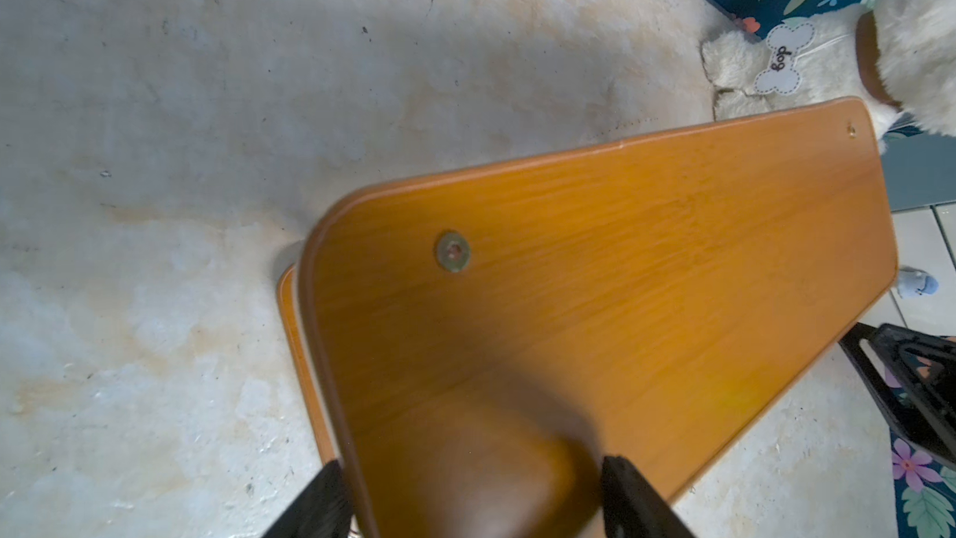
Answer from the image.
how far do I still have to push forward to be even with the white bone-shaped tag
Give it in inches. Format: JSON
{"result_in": 12.6}

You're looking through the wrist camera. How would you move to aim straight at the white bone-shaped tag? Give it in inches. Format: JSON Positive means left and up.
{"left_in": -10.7, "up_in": 2.5}

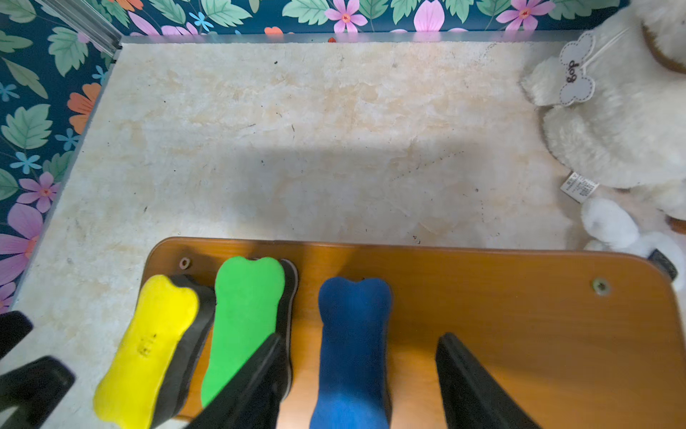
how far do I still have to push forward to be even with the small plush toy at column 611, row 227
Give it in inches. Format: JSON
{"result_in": 5.1}

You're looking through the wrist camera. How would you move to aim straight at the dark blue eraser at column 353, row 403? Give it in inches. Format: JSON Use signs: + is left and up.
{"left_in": 0.0, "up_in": -0.8}

